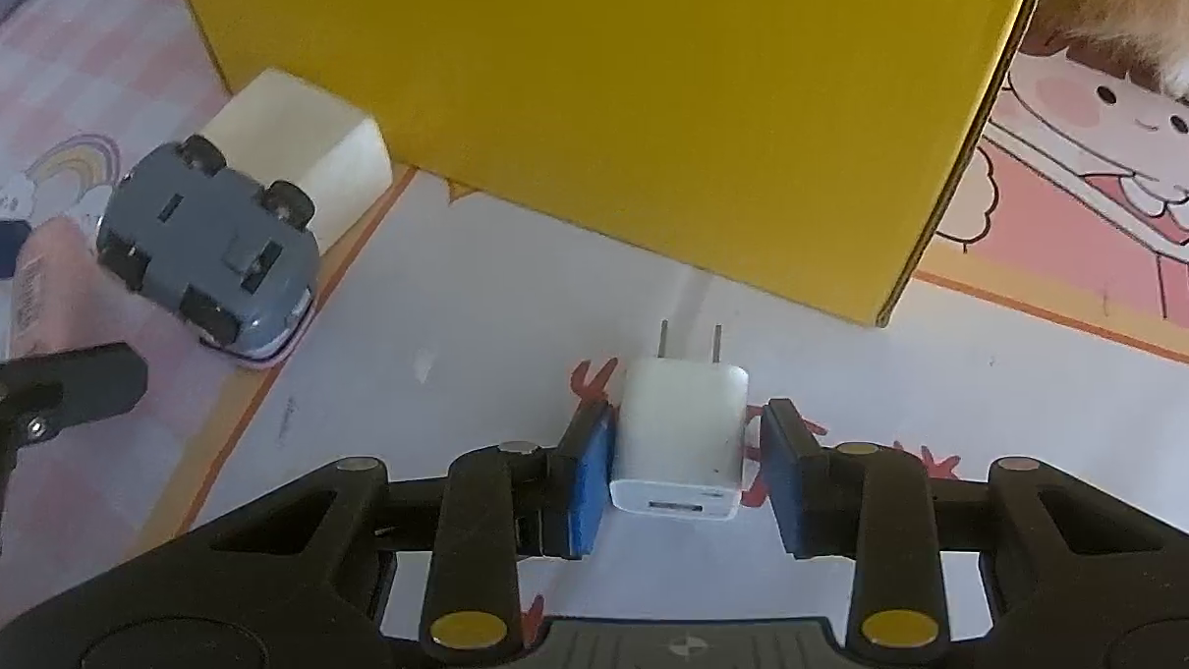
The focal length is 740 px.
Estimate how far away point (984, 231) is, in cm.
21.3
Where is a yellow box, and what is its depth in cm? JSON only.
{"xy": [726, 56], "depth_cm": 13.8}
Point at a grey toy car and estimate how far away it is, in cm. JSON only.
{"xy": [224, 250], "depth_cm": 15.1}
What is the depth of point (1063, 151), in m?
0.237
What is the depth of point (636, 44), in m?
0.144
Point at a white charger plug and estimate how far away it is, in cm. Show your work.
Position in the image: (677, 464)
Edge pixels: (619, 415), (745, 426)
Apparent size = √((745 − 619)² + (426 − 415)²) = 126 px
Real size ≈ 2.4 cm
Depth = focal length × real size ÷ apparent size = 740 × 2.4 ÷ 126 = 14.1 cm
